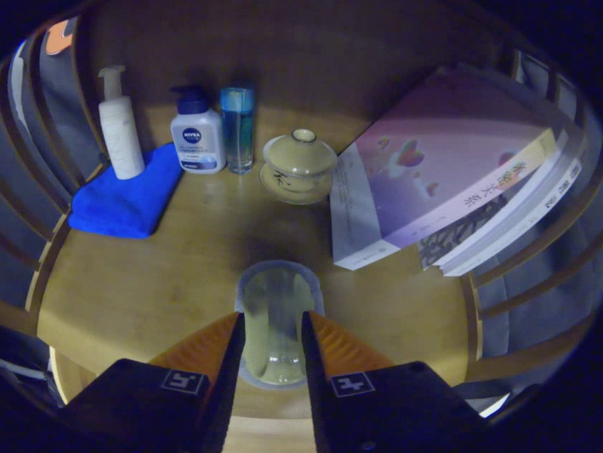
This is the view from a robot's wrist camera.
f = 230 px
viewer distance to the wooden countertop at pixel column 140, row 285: 7 inches
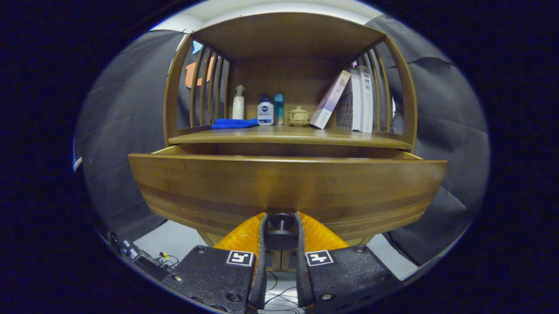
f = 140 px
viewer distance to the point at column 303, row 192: 5 inches
